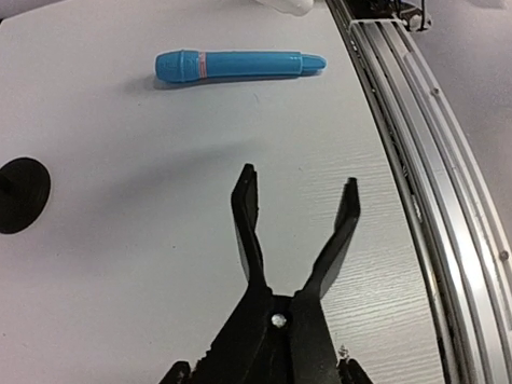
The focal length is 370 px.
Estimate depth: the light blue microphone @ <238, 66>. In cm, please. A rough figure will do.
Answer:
48 cm.
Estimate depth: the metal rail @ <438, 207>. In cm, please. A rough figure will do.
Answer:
39 cm.
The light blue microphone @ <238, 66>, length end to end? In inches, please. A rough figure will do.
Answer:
9 in.
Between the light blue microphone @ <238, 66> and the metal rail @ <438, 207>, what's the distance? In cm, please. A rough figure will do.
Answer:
31 cm.
